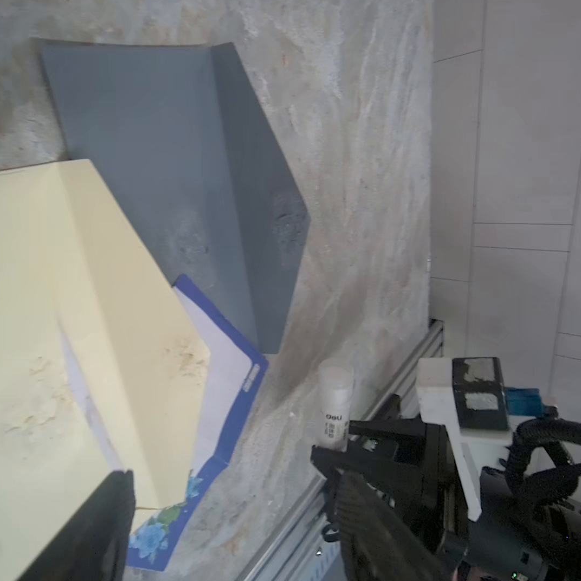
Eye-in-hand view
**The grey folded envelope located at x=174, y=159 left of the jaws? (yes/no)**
yes

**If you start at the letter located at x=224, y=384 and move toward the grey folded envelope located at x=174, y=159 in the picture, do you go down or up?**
up

